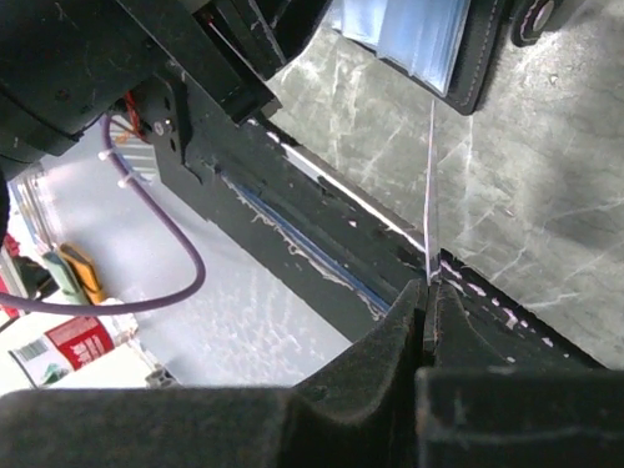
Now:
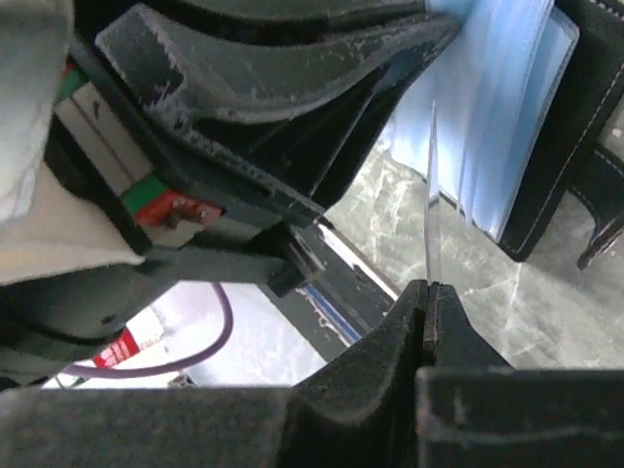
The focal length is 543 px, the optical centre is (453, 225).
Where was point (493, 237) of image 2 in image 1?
[441, 93]
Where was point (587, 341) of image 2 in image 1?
[540, 184]
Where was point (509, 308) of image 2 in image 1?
[466, 174]
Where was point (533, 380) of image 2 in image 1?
on the gripper
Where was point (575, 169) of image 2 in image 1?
out of view
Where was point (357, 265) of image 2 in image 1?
[322, 176]
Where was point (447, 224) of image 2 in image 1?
[401, 99]
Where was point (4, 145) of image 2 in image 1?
out of view
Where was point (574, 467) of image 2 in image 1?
on the gripper
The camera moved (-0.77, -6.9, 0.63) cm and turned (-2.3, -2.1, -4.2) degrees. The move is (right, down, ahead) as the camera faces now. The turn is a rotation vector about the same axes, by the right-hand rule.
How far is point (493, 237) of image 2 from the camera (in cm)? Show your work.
Match in image 1: (441, 93)
Lens distortion: small
Without the rotation = (441, 93) rotated by (2.3, 2.1, 4.2) degrees = (471, 70)
Parallax in y = 70 - 237 = -167 px
Pixels from centre = 70 - 225 = -155 px
Depth = (focal length * move down - pixels from centre * move ahead) / parallax = (543 * (-6.9) - (-155) * 0.63) / (-167) = (-3746.7 - (-97.65)) / (-167) = -3649.05 / (-167) = 21.9 cm
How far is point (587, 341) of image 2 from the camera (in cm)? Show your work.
Match in image 1: (540, 184)
Lens distortion: small
Without the rotation = (540, 184) rotated by (2.3, 2.1, 4.2) degrees = (564, 169)
Parallax in y = 169 - 341 = -172 px
Pixels from centre = 169 - 225 = -56 px
Depth = (focal length * move down - pixels from centre * move ahead) / parallax = (543 * (-6.9) - (-56) * 0.63) / (-172) = (-3746.7 - (-35.28)) / (-172) = -3711.42 / (-172) = 21.6 cm
